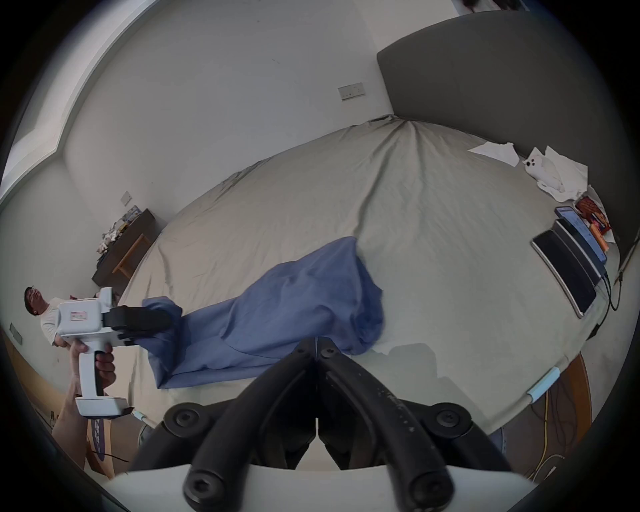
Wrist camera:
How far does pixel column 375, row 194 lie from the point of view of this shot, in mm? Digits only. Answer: 398
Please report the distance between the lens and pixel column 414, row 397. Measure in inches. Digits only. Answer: 5.5
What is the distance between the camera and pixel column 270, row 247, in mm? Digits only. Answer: 398
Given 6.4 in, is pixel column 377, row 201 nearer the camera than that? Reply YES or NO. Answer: NO
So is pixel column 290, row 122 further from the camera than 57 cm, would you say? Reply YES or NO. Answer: YES
